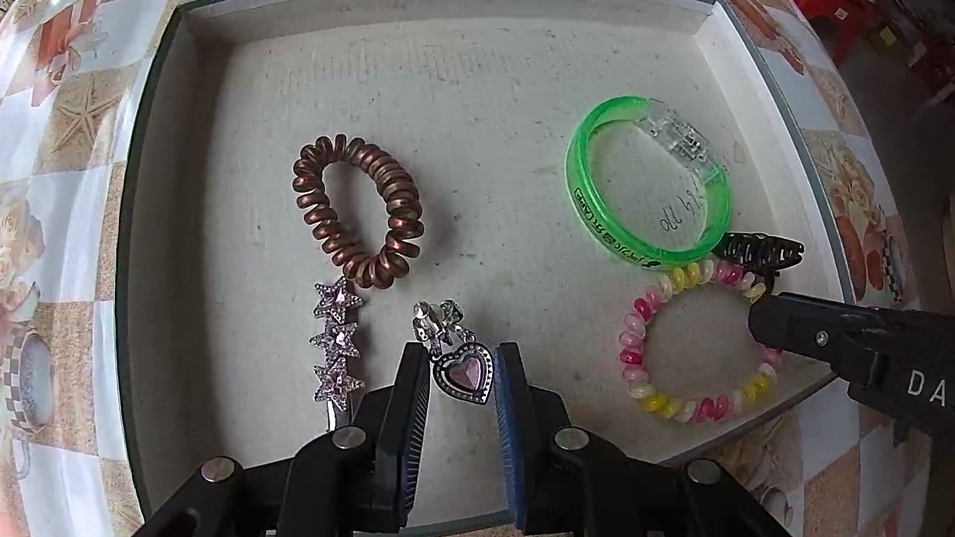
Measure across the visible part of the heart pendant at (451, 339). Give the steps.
Actual span ≈ 3.5 cm
Endpoints: (437, 303), (478, 405)
Apparent span = √((478 − 437)² + (405 − 303)²) = 110 px
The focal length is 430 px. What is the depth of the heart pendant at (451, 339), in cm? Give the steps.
Depth = focal length × actual span ÷ apparent span = 430 × 3.5 ÷ 110 = 13.7 cm
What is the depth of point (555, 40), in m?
0.198
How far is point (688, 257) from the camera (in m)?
0.152
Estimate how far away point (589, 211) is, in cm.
15.8
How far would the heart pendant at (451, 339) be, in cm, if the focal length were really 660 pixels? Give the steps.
Depth = focal length × actual span ÷ apparent span = 660 × 3.5 ÷ 110 = 21.0 cm
